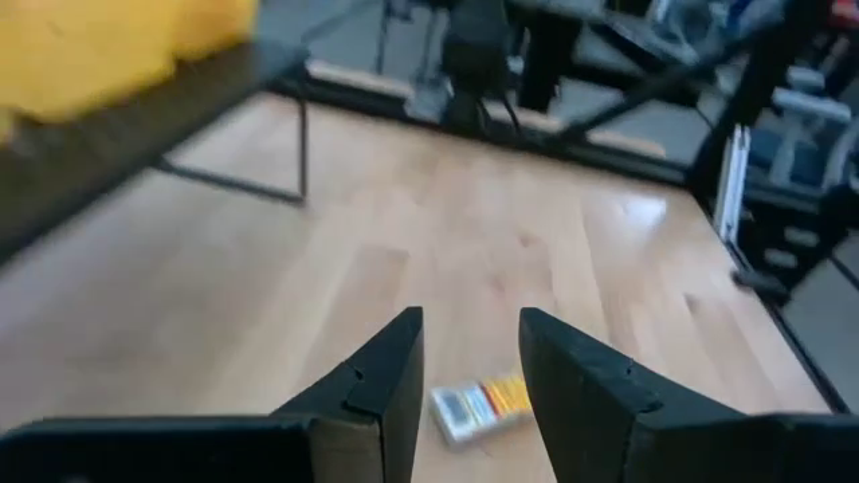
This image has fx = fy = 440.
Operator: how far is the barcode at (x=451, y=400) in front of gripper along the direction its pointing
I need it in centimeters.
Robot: 13.3
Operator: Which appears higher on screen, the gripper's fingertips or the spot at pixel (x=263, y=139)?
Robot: the spot at pixel (x=263, y=139)
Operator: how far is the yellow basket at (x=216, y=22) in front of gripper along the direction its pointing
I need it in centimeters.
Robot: 23.9
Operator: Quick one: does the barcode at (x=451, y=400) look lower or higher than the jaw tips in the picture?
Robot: lower
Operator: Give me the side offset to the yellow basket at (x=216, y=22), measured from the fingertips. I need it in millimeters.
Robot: left by 162
